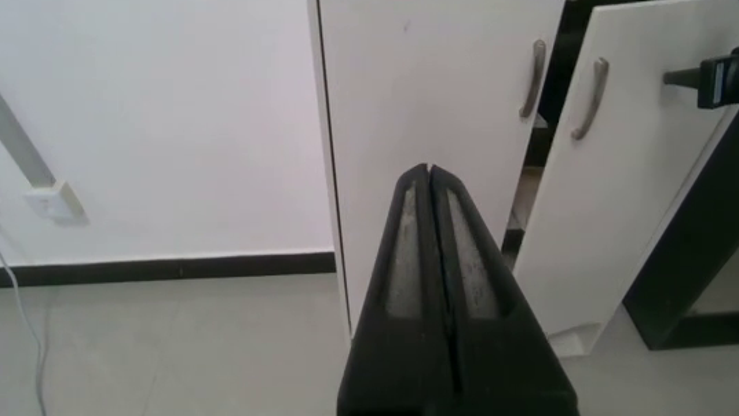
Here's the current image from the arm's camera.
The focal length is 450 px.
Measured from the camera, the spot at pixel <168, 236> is 98.8 cm away.
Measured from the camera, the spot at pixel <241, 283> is 106.5 cm away.
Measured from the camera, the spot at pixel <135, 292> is 105.5 cm away.
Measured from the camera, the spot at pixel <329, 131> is 48.7 cm away.
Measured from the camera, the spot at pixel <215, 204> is 93.1 cm away.
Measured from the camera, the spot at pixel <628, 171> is 55.7 cm away.
